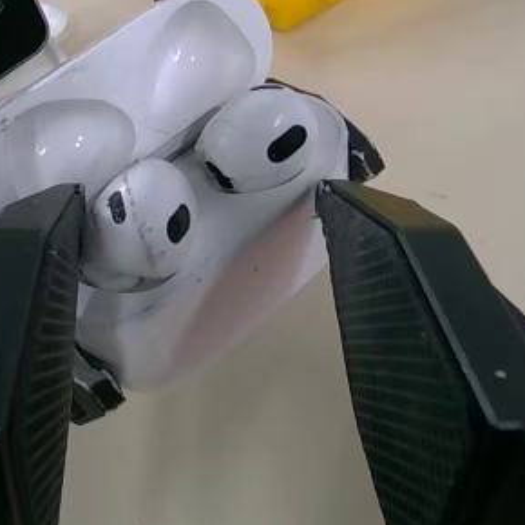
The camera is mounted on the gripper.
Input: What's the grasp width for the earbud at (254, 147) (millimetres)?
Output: Maybe 18 mm.
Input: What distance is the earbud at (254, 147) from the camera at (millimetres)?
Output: It's roughly 108 mm from the lens.
